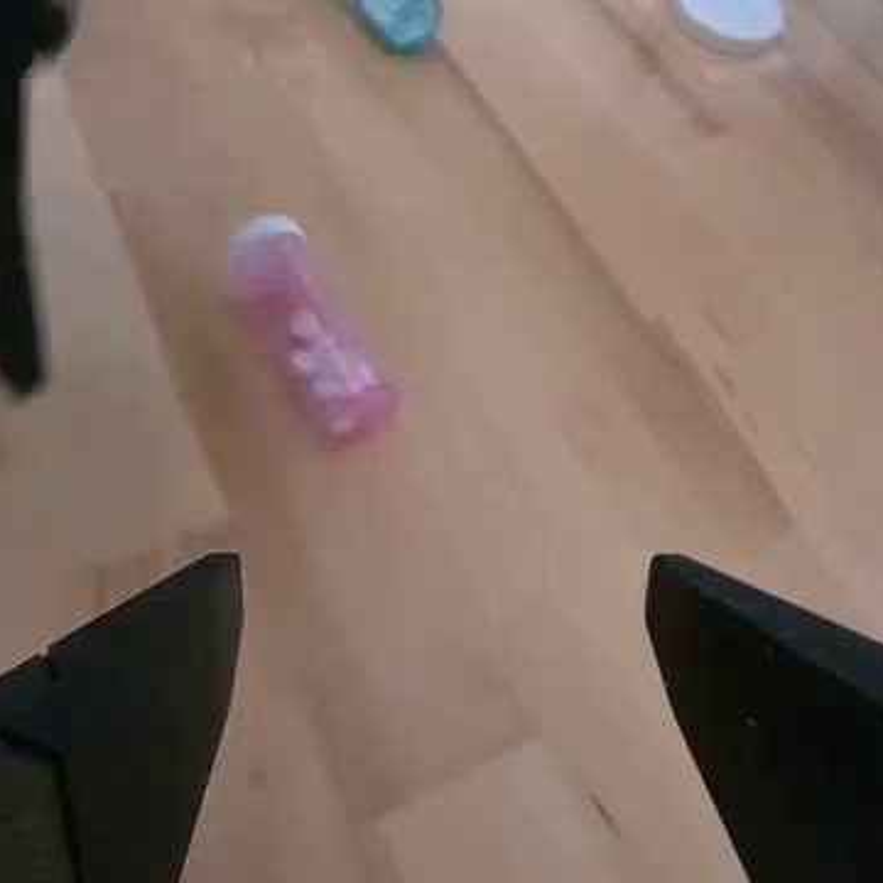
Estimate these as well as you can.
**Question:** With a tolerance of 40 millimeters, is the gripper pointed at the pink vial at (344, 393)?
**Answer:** yes

